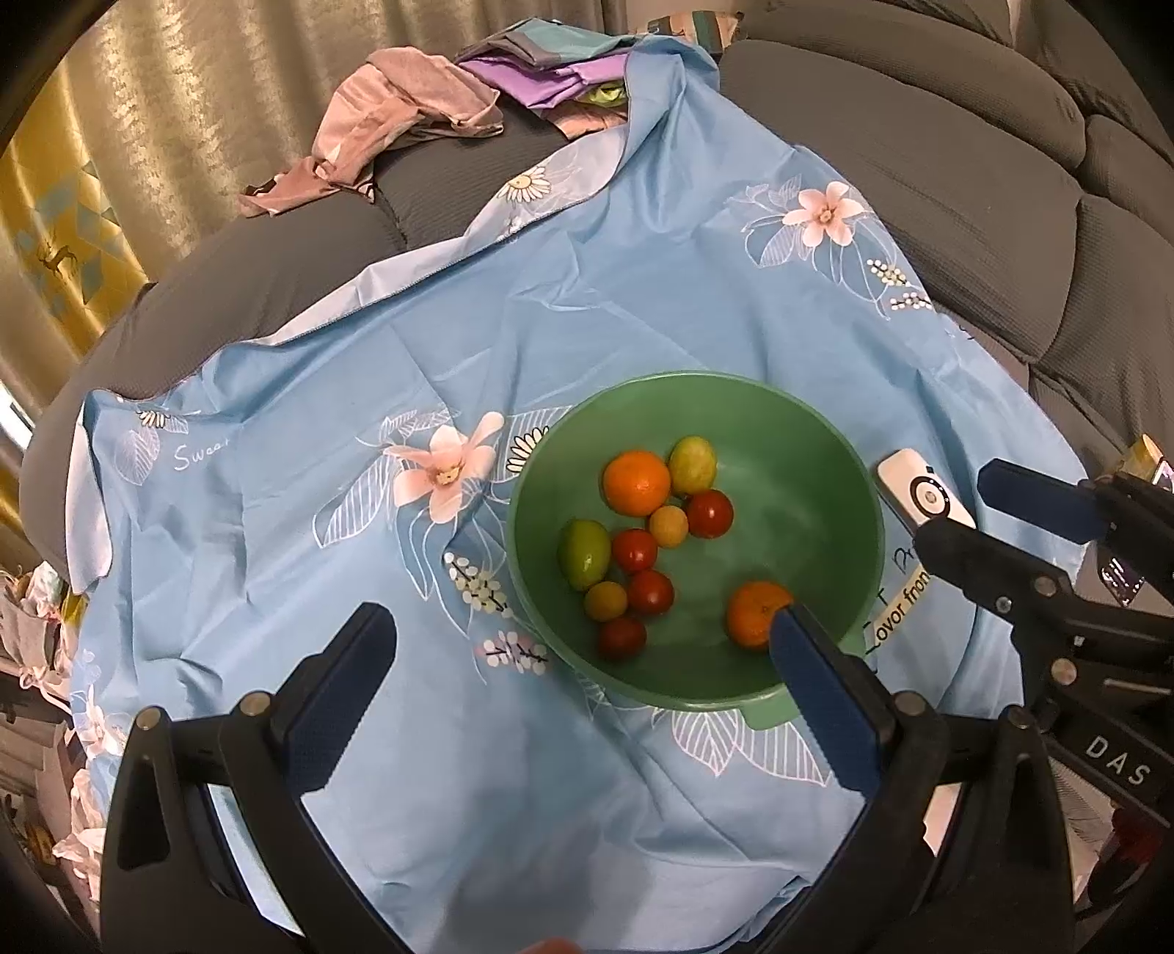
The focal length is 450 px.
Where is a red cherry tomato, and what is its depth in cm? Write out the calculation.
Location: (711, 511)
Endpoints: (706, 491), (714, 538)
Span in pixels = sqrt((714 - 706)^2 + (538 - 491)^2) = 48 px
Actual span ≈ 3.1 cm
Depth = focal length * actual span / span in pixels = 450 * 3.1 / 48 = 29.1 cm
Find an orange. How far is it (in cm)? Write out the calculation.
Location: (637, 478)
Endpoints: (602, 483), (670, 483)
Span in pixels = 670 - 602 = 68 px
Actual span ≈ 4.5 cm
Depth = focal length * actual span / span in pixels = 450 * 4.5 / 68 = 29.8 cm
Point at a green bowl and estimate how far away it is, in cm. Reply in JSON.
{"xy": [808, 531], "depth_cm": 27.1}
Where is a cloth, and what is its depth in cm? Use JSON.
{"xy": [499, 803], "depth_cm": 21.2}
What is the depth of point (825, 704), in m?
0.074
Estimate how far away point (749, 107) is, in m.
0.471
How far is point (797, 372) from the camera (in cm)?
38.0
